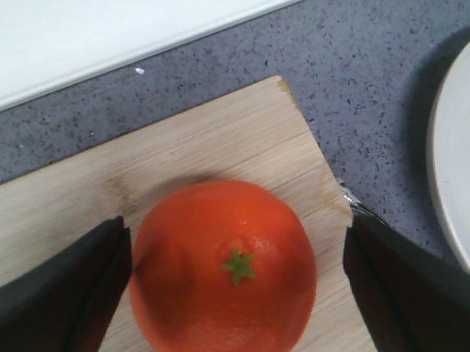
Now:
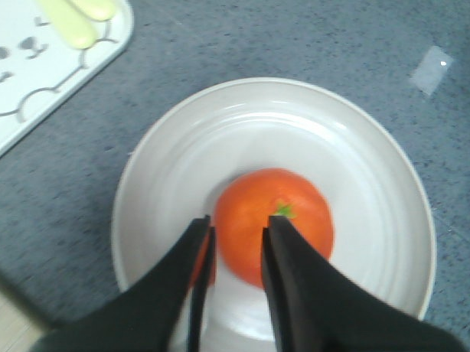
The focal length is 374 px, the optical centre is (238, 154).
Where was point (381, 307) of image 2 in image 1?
on the gripper
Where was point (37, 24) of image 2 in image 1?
out of view
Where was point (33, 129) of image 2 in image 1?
out of view
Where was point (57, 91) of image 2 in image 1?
out of view
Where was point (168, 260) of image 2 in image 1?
on the gripper
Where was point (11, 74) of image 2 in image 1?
out of view
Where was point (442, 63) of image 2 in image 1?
out of view
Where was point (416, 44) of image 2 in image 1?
out of view
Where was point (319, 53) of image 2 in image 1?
out of view
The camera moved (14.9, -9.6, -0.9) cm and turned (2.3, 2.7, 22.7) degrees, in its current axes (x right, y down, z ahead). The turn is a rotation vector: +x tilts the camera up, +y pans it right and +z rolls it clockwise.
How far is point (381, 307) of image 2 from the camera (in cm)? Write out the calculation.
In image 1: it moves with the camera, so can't triangulate
Depth ≈ 6.8 cm
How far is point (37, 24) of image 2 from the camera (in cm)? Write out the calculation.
In image 1: out of view, so can't triangulate
Depth ≈ 27.1 cm
